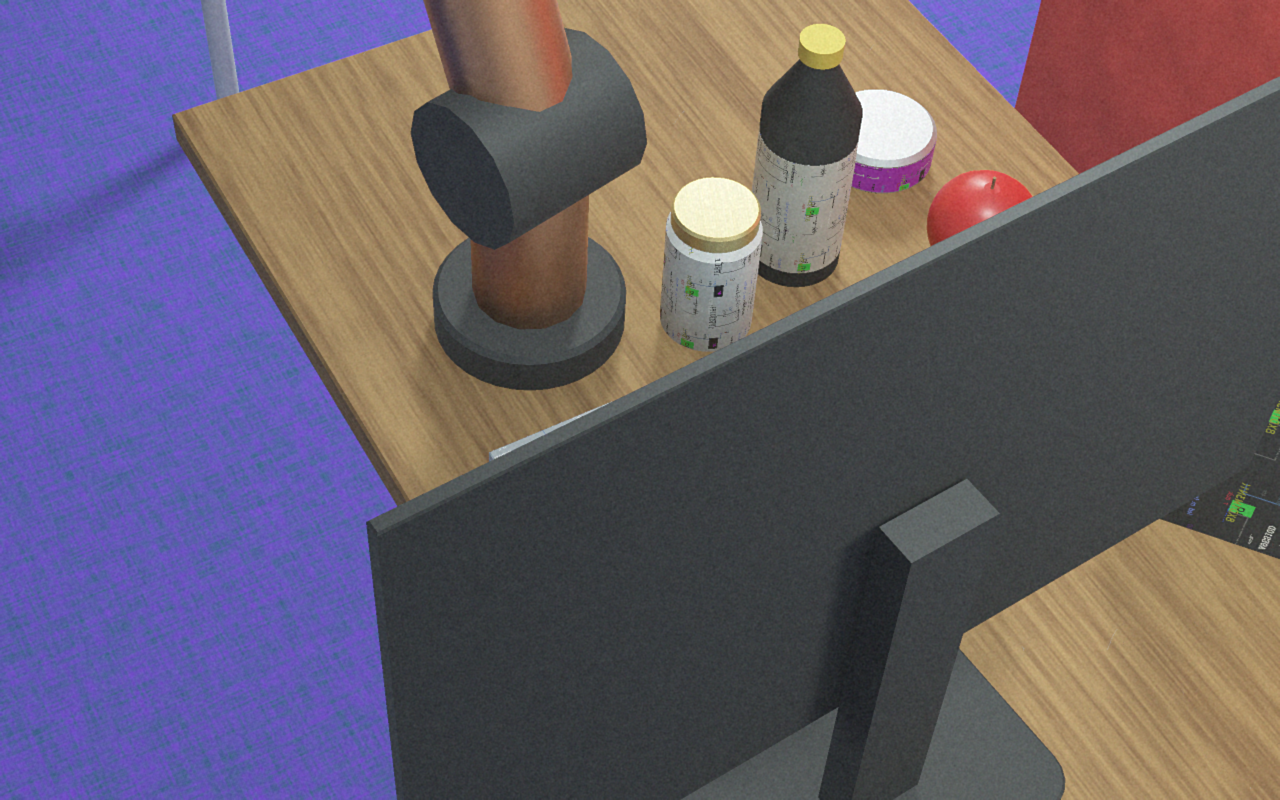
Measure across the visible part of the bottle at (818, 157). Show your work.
True span ≈ 6.7 cm
Edge pixels: (757, 147), (854, 163)
Span in pixels = sqrt((854 - 757)^2 + (163 - 147)^2) = 98 px
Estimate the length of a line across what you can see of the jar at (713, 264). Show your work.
True span ≈ 6.3 cm
Edge pixels: (664, 258), (757, 270)
Span in pixels = sqrt((757 - 664)^2 + (270 - 258)^2) = 94 px
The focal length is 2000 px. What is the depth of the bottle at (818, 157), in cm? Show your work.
Depth = focal length * true span / span in pixels = 2000 * 6.7 / 98 = 136.7 cm
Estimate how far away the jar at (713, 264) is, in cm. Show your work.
Depth = focal length * true span / span in pixels = 2000 * 6.3 / 94 = 134.0 cm
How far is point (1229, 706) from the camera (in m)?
1.234
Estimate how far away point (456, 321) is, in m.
1.362
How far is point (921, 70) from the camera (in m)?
1.599
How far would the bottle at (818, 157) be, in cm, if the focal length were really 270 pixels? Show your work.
Depth = focal length * true span / span in pixels = 270 * 6.7 / 98 = 18.5 cm
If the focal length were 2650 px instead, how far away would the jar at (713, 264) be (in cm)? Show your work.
Depth = focal length * true span / span in pixels = 2650 * 6.3 / 94 = 177.6 cm
